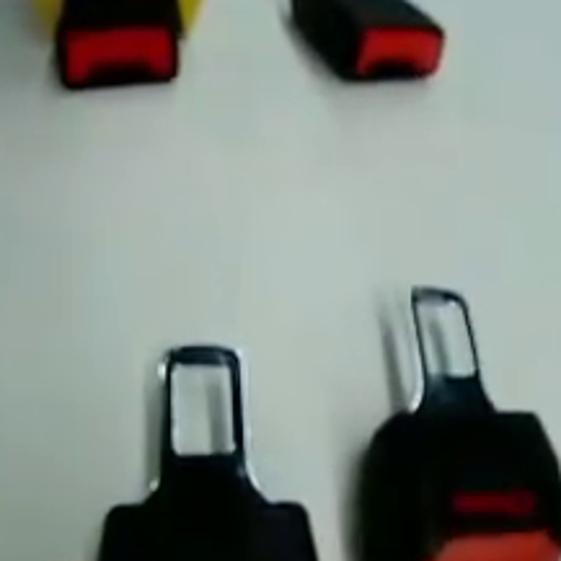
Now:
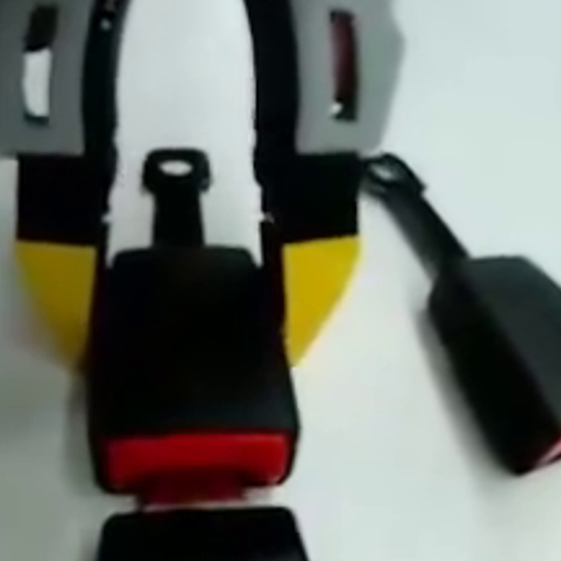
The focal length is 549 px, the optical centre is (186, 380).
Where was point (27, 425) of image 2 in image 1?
[19, 74]
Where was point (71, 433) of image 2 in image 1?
[47, 73]
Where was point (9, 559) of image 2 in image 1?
[3, 127]
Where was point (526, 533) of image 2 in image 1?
[365, 115]
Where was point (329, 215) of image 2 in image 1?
out of view
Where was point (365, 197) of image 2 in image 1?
out of view
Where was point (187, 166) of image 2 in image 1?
out of view
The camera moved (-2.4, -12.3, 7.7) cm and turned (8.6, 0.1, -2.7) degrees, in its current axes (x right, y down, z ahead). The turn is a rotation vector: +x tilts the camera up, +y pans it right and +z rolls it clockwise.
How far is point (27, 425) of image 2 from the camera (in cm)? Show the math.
In image 1: (19, 74)
Lens distortion: too large to triangulate
Depth ≈ 15.5 cm
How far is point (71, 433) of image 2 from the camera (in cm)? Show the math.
In image 1: (47, 73)
Lens distortion: too large to triangulate
Depth ≈ 15.4 cm
